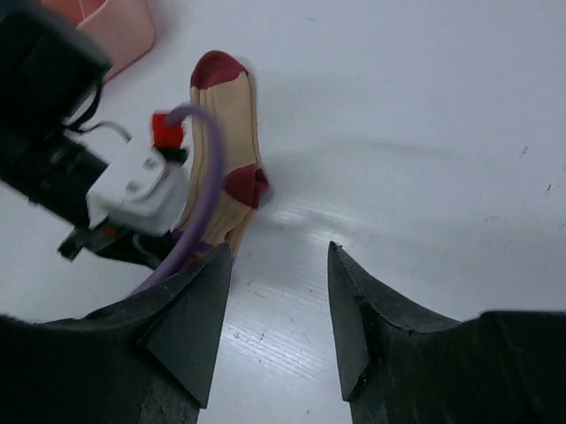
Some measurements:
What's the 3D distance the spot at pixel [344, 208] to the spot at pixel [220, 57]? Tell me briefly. That's roughly 23.1 cm.
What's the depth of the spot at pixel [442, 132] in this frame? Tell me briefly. Maybe 30.9 cm.
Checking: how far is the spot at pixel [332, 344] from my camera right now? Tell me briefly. Its depth is about 30.2 cm.
